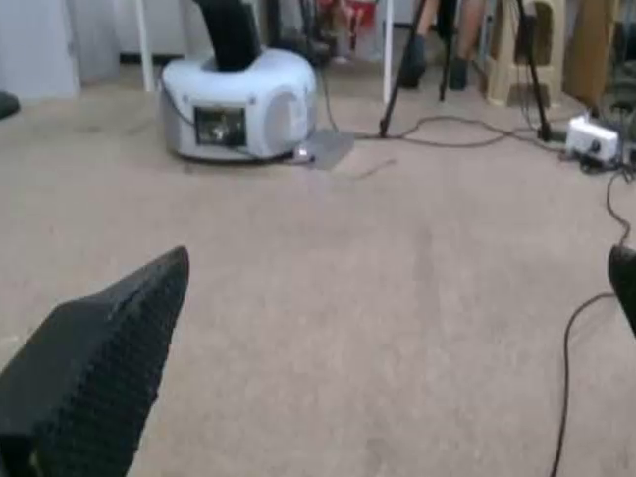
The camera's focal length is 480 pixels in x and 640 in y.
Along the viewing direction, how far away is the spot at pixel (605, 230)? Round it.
Somewhere near 1.3 m.
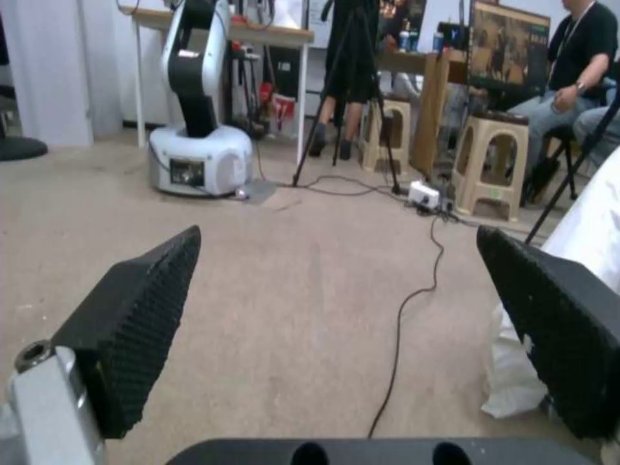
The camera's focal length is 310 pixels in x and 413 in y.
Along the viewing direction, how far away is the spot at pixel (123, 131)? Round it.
Somewhere near 2.4 m.
